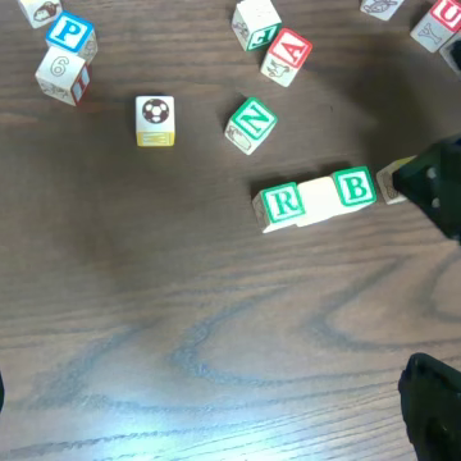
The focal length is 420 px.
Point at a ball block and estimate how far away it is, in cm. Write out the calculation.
Location: (62, 74)
Edge pixels: (53, 96), (73, 55)
Size in the image = √((73 − 53)² + (96 − 55)²) = 46 px
Actual size ≈ 3.6 cm
Distance = focal length × actual size / size in the image = 420 × 3.6 / 46 = 32.9 cm
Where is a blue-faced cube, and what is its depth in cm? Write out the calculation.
Location: (71, 36)
Edge pixels: (53, 26), (96, 45)
Size in the image = √((96 − 53)² + (45 − 26)²) = 47 px
Actual size ≈ 3.6 cm
Distance = focal length × actual size / size in the image = 420 × 3.6 / 47 = 32.2 cm
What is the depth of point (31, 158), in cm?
33.9
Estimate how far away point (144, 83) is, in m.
0.36
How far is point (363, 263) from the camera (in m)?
0.35
